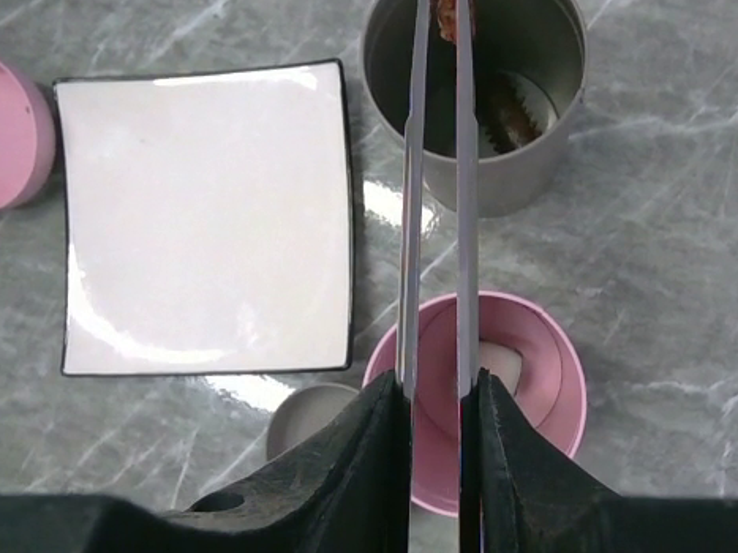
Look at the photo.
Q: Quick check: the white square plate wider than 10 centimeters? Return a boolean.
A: true
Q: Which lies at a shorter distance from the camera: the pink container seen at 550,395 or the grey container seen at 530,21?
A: the grey container
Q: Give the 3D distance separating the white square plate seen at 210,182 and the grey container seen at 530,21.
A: Around 25.5 centimeters.
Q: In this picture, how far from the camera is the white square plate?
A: The camera is 44.6 centimeters from the white square plate.
